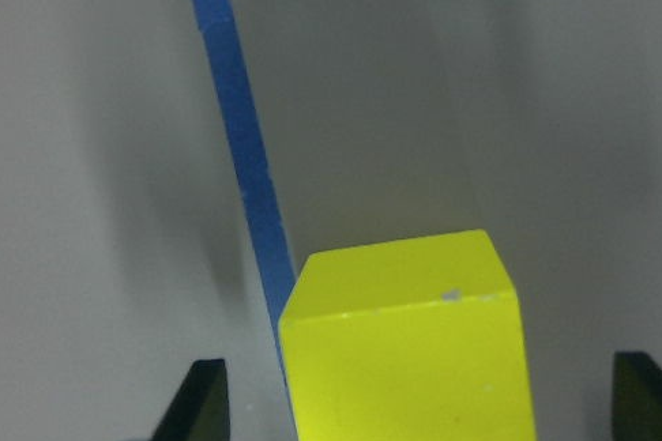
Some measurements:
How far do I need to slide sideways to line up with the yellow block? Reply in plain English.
0.2 inches left, roughly.

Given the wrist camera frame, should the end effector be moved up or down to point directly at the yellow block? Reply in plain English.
Nudge it up.

